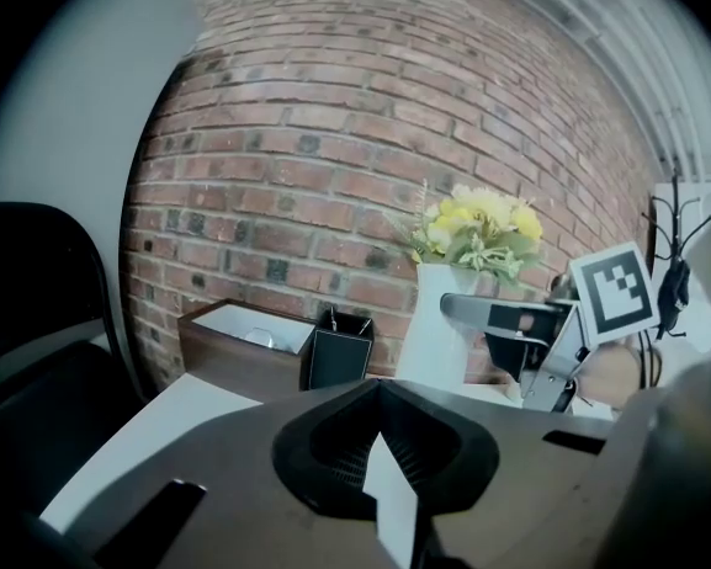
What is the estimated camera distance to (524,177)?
0.28m

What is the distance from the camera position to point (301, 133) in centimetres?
28.0

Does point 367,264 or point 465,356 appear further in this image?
point 367,264

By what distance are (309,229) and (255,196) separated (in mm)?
121

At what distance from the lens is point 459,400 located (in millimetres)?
70

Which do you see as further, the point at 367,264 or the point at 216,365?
the point at 367,264

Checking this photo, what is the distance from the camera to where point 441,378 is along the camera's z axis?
177 mm

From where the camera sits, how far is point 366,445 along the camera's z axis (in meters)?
0.09

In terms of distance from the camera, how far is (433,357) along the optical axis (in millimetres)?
183

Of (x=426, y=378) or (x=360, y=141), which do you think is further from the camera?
(x=360, y=141)

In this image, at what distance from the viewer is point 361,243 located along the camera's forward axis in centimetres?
31.7

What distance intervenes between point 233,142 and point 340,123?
209 millimetres

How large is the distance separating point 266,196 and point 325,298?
0.21 m

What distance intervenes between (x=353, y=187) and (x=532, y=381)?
0.35 m

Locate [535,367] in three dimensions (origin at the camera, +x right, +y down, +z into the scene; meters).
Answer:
(0.167, 0.078, 0.119)

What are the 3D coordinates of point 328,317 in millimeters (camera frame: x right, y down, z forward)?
(-48, 58, 325)

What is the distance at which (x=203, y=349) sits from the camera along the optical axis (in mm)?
218

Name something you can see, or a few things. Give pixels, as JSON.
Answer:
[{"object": "flowers", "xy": [475, 232]}]
